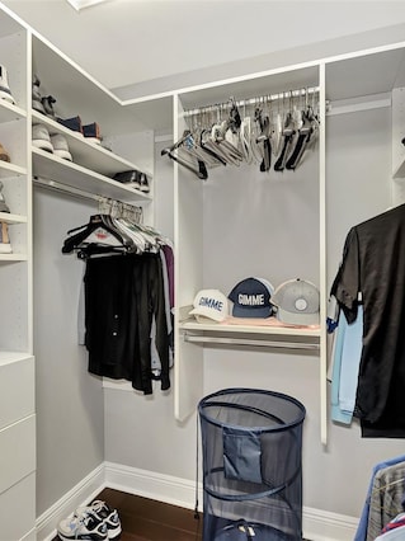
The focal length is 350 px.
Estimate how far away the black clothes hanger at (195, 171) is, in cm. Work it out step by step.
Endpoints: (162, 149), (208, 177)
Actual size ≈ 29.7 cm
Apparent size = √((208 − 162)² + (177 − 149)²) = 54 px
Depth = focal length × actual size ÷ apparent size = 350 × 29.7 ÷ 54 = 192.5 cm
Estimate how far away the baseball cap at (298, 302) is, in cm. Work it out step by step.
Endpoints: (271, 301), (320, 301)
Actual size ≈ 23.4 cm
Apparent size = 320 − 271 = 49 px
Depth = focal length × actual size ÷ apparent size = 350 × 23.4 ÷ 49 = 167.1 cm
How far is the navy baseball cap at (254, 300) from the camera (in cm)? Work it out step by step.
Endpoints: (227, 296), (271, 296)
Actual size ≈ 23.0 cm
Apparent size = 271 − 227 = 44 px
Depth = focal length × actual size ÷ apparent size = 350 × 23.0 ÷ 44 = 183.0 cm
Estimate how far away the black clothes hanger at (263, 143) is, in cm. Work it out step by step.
Endpoints: (261, 107), (265, 172)
Actual size ≈ 29.7 cm
Apparent size = √((265 − 261)² + (172 − 107)²) = 65 px
Depth = focal length × actual size ÷ apparent size = 350 × 29.7 ÷ 65 = 159.9 cm
